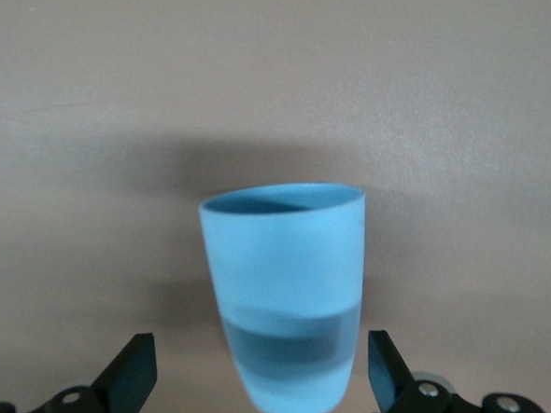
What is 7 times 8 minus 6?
50
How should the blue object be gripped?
Gently, by its sides
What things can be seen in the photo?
A blue cup and two black gripper fingers are in view against a plain grey-beige surface.
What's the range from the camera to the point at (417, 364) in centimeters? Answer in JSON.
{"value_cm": 21.5}
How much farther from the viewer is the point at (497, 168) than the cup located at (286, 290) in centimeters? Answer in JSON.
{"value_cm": 4.7}
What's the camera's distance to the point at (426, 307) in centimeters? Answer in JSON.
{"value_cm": 21.0}
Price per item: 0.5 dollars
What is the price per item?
0.5 dollars
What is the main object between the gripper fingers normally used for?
It is normally used for holding drinks.
